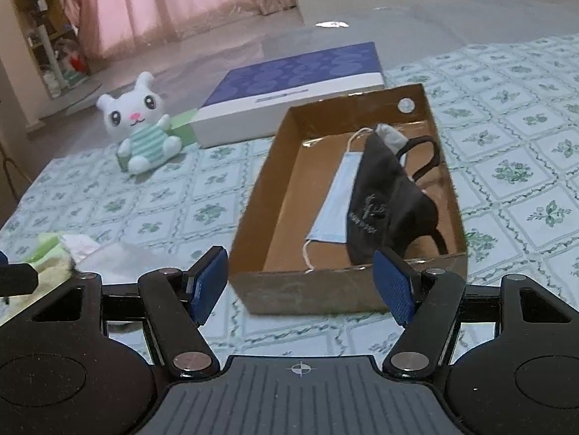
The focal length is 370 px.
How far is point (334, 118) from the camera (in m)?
0.584
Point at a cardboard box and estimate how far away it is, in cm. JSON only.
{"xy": [247, 107], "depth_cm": 64.9}
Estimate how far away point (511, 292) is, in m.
0.075
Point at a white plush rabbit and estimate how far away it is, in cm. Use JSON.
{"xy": [134, 118], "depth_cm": 63.8}
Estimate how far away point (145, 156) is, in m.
0.653
